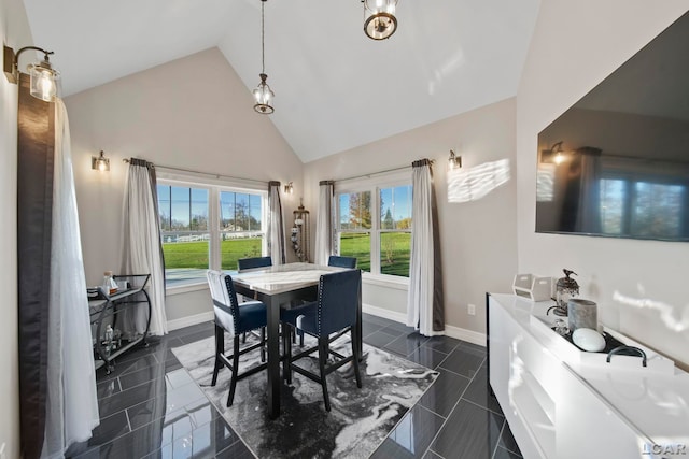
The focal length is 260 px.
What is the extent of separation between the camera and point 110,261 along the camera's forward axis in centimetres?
294

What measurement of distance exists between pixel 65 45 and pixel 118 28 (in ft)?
1.41

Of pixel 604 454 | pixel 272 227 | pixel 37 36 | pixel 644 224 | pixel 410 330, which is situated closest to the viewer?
pixel 604 454

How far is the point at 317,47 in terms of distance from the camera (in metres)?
3.12

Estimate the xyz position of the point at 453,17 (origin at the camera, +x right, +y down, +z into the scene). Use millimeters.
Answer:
(996, -1933, 2328)

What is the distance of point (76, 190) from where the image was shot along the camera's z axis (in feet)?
8.94

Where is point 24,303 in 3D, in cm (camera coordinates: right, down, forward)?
(-162, 38, 129)

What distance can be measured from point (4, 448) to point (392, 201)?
3.83 m

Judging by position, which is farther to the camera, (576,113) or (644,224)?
(576,113)

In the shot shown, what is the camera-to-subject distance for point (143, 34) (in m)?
2.54

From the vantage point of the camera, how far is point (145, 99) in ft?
10.4

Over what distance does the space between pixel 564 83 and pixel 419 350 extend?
2.66 m

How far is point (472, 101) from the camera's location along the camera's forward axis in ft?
9.38

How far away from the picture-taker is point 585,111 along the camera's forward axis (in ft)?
4.89

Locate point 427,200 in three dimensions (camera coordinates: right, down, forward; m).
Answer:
(1.03, -0.36, 3.16)

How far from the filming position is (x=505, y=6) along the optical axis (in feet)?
7.06

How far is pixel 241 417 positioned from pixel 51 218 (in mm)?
1694

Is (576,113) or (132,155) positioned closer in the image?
(576,113)

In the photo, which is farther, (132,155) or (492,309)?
(132,155)

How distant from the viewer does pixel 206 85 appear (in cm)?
369

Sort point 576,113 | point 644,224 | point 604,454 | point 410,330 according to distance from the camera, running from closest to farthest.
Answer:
point 604,454, point 644,224, point 576,113, point 410,330

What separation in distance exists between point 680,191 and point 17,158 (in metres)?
2.99

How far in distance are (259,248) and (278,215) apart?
2.30 feet
